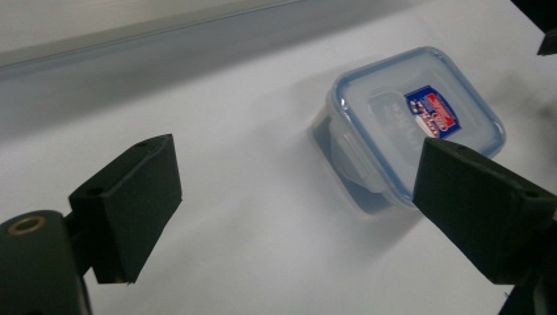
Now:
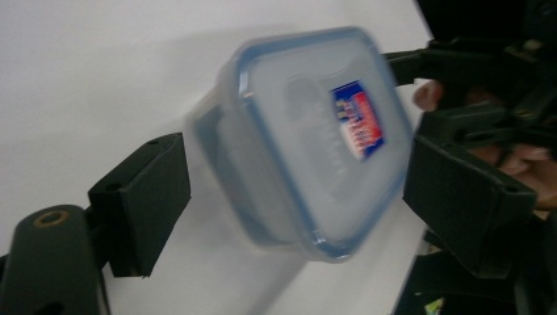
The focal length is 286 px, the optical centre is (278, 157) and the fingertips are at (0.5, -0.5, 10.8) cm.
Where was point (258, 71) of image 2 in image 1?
[349, 91]
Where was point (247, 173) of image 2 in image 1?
[350, 153]
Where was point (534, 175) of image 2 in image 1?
out of view
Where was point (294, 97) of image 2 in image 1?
[377, 103]
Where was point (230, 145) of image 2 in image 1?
[337, 135]
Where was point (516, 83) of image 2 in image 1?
out of view
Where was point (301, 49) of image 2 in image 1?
[379, 72]
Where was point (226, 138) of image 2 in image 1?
[335, 134]
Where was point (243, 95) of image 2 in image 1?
[342, 107]
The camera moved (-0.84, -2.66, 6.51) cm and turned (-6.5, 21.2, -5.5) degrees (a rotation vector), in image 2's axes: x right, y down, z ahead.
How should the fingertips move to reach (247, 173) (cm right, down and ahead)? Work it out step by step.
Match in image 1: (350, 153)
Lens distortion: small
Corrected for the turn = (350, 153) rotated by (6.5, -21.2, 5.5) degrees = (244, 122)
Shift in y = 122 − 173 = -51 px
Pixels from centre = 122 − 157 = -35 px
Depth = (focal length × move down − pixels from centre × move ahead) / shift = (286 × (-2.66) − (-35) × 6.51) / (-51) = (-760.76 − (-227.85)) / (-51) = -532.91 / (-51) = 10.4 cm
Right of the camera = (x − centre x) × depth / focal length = (247 − 278) × 10.4 / 286 = -1.1 cm
Down from the camera = (y − centre y) × depth / focal length = (173 − 157) × 10.4 / 286 = 0.6 cm
Offset = (right, down, depth) − fingertips = (-1.1, 0.6, 10.4) − (0.5, -0.5, 10.8) = (-1.6, 1.1, -0.4) cm
Is that point where the fingertips would close? yes
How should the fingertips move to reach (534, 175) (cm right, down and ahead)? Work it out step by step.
Match in image 1: out of view, so can't triangulate
Depth ≈ 18.4 cm
Right of the camera = (x − centre x) × depth / focal length = (534 − 278) × 18.4 / 286 = 16.5 cm
Down from the camera = (y − centre y) × depth / focal length = (175 − 157) × 18.4 / 286 = 1.2 cm
Offset = (right, down, depth) − fingertips = (16.5, 1.2, 18.4) − (0.5, -0.5, 10.8) = (16.0, 1.7, 7.6) cm
Is that point where the fingertips would close? no
